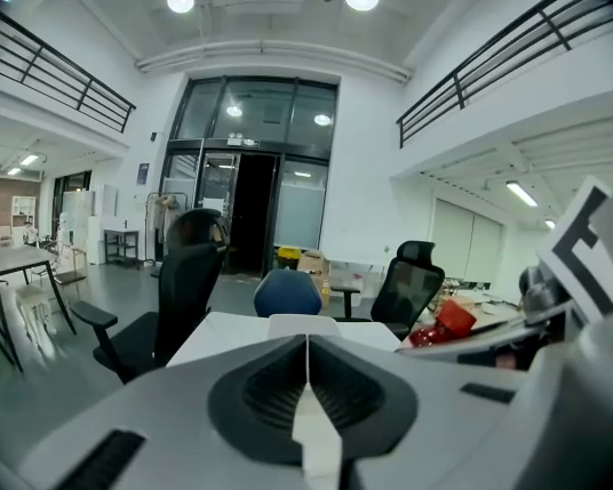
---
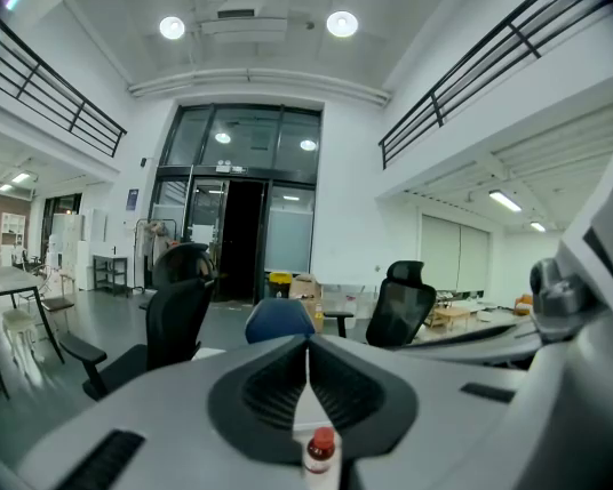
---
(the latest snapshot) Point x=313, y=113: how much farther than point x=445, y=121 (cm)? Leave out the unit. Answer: 185
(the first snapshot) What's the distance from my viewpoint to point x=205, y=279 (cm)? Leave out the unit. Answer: 71
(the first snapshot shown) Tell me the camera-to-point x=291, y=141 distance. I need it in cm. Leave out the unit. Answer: 317
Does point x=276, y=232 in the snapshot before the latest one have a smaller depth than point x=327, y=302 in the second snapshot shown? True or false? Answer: False
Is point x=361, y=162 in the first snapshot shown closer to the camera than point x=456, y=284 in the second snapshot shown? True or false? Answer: True
